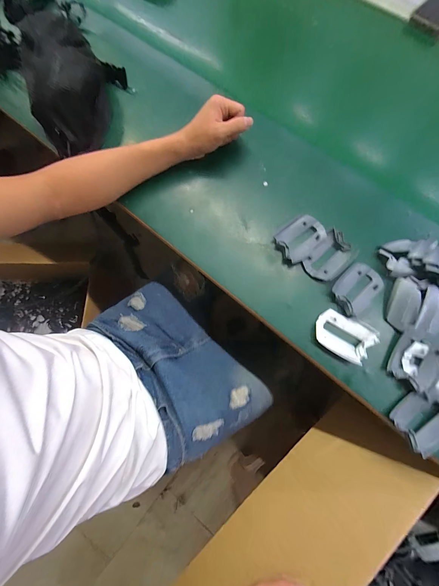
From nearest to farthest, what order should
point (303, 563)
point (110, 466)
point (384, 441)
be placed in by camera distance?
point (110, 466)
point (303, 563)
point (384, 441)

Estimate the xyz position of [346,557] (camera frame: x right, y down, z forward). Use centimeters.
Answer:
(17.5, 36.5, 33.6)

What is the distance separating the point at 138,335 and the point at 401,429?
1.437 ft

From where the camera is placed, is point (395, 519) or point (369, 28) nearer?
point (395, 519)

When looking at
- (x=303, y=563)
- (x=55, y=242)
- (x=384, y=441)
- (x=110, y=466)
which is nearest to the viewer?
(x=110, y=466)

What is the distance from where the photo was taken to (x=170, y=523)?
865 millimetres

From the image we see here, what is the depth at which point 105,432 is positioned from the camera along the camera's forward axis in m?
0.327

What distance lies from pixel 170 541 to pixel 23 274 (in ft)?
3.676

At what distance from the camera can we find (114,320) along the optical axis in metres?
0.476

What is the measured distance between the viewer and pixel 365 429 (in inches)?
16.69

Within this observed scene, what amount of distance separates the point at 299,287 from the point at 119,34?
620 millimetres

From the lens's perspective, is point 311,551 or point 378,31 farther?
point 378,31

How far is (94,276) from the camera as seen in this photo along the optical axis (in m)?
0.981

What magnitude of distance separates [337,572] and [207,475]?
665 millimetres

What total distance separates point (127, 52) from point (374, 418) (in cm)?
85.4

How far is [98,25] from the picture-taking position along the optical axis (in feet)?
1.637

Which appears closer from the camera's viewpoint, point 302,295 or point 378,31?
point 302,295

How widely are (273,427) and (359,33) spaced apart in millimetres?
1141

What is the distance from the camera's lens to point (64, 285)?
42.83 inches

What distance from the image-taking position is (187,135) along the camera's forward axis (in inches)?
14.76

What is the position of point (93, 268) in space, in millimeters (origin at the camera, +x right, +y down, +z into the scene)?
(-496, -96, 960)

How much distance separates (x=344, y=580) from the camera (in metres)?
0.319

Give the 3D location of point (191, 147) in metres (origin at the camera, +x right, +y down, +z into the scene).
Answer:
(-0.044, -0.232, 0.389)
